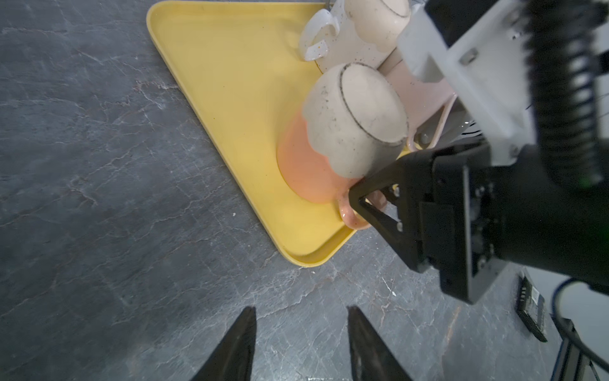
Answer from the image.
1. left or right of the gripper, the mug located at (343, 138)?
For the mug located at (343, 138), it's right.
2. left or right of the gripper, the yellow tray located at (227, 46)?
For the yellow tray located at (227, 46), it's left.
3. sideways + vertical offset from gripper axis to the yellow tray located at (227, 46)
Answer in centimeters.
Go 7.7cm left and 11.7cm up.
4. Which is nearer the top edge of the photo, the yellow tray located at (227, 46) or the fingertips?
The yellow tray located at (227, 46) is closer to the top edge than the fingertips.
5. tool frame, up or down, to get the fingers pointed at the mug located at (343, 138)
It's up in the gripper's frame.
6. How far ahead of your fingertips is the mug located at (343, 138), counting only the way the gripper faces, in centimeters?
Looks like 8.9cm.
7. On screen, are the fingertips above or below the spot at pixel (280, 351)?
In the camera image, the fingertips are above the spot at pixel (280, 351).
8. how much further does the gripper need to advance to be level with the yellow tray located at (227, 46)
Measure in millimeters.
Close to 209mm.
